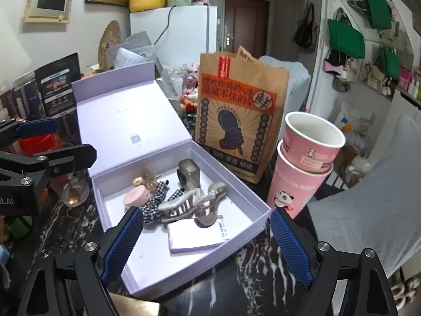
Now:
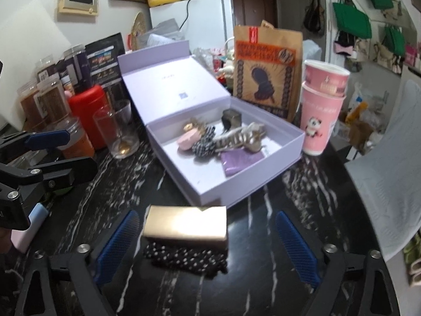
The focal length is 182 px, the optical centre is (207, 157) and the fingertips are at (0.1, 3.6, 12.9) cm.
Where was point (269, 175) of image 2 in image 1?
[219, 257]
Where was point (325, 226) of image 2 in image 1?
out of view
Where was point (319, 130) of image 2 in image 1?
[290, 205]
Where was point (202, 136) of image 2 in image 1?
[152, 195]
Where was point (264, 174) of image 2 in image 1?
[213, 259]
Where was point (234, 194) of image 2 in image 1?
[174, 283]
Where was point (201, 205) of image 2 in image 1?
[135, 296]
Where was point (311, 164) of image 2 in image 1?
[274, 239]
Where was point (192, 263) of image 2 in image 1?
out of view
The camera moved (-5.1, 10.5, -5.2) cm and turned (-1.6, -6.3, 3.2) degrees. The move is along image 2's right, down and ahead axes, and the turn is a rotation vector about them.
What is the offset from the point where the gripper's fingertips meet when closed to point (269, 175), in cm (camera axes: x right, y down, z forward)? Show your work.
In image 1: (219, 257)
Lens distortion: too large to triangulate
Depth ≈ 27.9 cm
Right of the camera ≈ 9.9 cm
Down from the camera ≈ 2.9 cm
From the fingertips = (right, down, depth) - fingertips = (9.9, 2.9, 27.9) - (0.1, 3.6, 12.9) = (9.8, -0.7, 15.0) cm
Between the fingers? no
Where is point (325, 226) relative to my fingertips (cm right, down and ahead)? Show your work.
In image 1: out of view, so can't triangulate
Depth ≈ 20.7 cm
Right of the camera ≈ 17.0 cm
Down from the camera ≈ 9.9 cm
From the fingertips = (right, down, depth) - fingertips = (17.0, 9.9, 20.7) - (0.1, 3.6, 12.9) = (16.9, 6.3, 7.8) cm
Between the fingers? no
